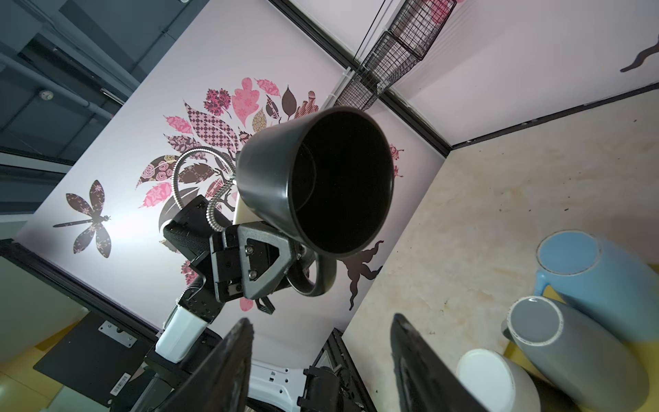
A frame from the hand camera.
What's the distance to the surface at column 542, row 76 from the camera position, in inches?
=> 20.1 in.
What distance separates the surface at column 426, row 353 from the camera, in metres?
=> 0.070 m.
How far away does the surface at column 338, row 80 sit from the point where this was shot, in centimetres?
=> 82.8 cm.
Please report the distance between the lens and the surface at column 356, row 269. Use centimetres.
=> 82.0 cm.
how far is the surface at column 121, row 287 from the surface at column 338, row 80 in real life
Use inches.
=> 36.5 in.
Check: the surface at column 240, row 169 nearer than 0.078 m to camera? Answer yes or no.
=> No.
